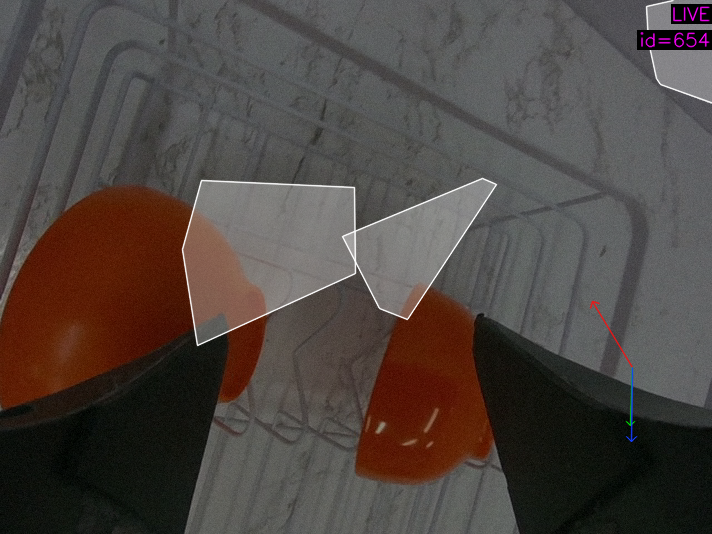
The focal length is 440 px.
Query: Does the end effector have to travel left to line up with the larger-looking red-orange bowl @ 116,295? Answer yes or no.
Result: Yes
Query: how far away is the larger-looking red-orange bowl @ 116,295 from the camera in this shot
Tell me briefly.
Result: Looks like 13.9 cm.
